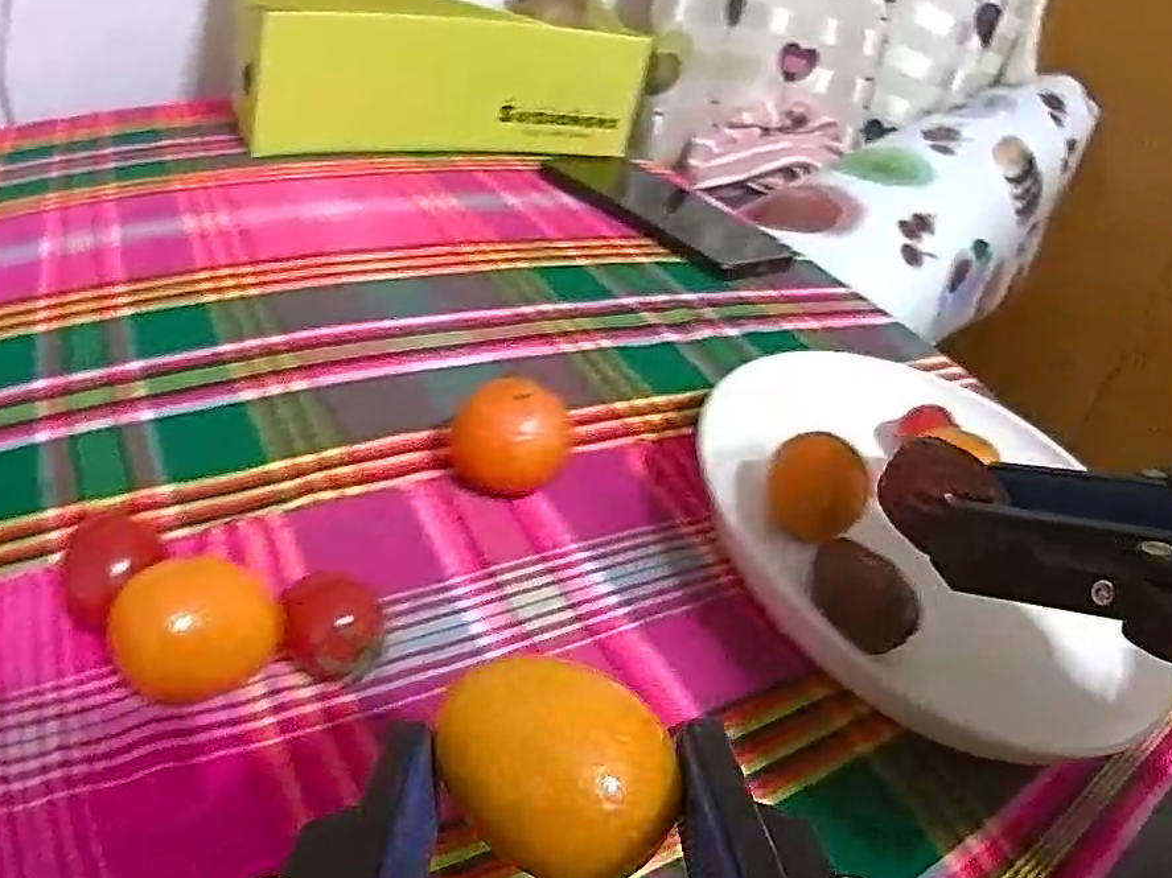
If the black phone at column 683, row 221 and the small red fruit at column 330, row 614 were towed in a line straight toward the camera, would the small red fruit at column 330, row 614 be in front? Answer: Yes.
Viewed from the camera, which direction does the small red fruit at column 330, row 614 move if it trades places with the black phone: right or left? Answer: Right.
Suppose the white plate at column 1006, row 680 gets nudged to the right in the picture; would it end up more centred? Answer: No.
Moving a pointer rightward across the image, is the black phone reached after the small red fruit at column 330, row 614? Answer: Yes.
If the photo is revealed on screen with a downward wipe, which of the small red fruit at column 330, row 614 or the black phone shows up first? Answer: The black phone.
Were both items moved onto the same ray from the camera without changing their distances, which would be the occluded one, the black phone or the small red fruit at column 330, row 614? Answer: The black phone.
